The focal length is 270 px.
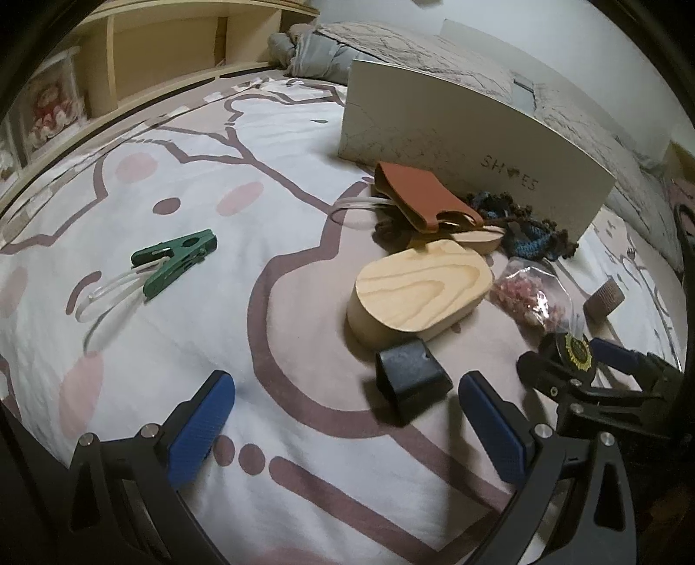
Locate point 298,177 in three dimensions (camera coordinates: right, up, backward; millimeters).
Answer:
(-39, 101, -206)

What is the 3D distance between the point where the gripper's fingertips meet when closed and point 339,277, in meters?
0.047

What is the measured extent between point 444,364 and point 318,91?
50.1cm

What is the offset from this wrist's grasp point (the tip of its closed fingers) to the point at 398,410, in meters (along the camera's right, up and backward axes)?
(0.021, -0.009, 0.034)

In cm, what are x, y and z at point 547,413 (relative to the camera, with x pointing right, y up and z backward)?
(11.4, -6.5, -10.8)

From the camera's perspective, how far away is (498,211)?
19.3cm

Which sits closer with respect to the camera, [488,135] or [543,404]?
[543,404]

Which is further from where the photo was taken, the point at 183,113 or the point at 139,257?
the point at 183,113

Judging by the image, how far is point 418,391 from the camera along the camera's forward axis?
93 mm

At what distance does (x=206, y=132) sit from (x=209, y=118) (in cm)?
5.5

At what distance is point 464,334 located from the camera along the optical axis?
135mm

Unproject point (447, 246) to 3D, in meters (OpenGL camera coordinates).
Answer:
(0.060, 0.030, -0.146)

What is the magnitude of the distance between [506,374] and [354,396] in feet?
0.279

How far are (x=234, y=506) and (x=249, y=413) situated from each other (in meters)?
0.039

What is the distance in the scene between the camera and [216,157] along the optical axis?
0.205m

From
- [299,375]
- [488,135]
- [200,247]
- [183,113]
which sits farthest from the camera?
[183,113]

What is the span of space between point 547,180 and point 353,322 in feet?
0.805

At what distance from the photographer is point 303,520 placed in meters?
0.071

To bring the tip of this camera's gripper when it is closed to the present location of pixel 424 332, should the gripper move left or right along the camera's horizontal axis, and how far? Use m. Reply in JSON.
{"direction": "right", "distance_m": 0.034}

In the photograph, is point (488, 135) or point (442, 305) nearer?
point (442, 305)

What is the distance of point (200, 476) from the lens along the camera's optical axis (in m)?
0.073

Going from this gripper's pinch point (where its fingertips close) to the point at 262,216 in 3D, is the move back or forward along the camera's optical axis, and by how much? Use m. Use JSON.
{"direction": "forward", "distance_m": 0.032}

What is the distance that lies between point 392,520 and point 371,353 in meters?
0.074

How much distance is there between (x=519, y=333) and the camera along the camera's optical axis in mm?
141

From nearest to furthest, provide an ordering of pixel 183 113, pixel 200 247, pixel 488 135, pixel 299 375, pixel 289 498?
pixel 289 498 → pixel 299 375 → pixel 200 247 → pixel 488 135 → pixel 183 113

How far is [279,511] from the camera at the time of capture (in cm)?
7.2

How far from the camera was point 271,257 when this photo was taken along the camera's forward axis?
0.141m
